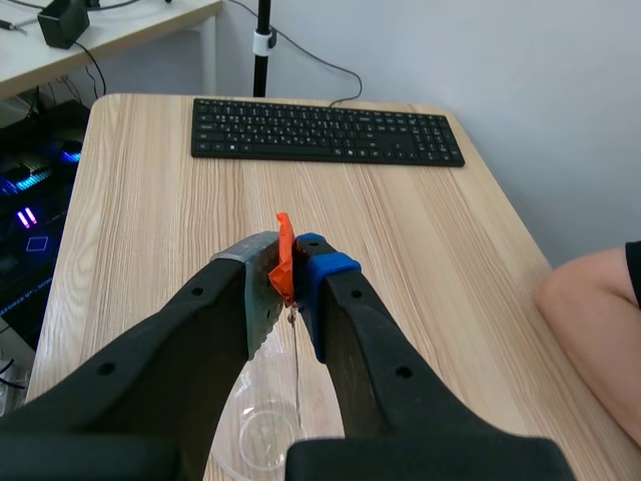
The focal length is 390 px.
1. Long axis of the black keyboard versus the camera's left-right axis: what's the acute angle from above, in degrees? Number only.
8
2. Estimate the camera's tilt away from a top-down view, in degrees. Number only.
39
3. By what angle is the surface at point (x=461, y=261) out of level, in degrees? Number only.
0
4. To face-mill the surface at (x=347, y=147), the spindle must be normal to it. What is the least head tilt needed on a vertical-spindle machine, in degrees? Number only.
5
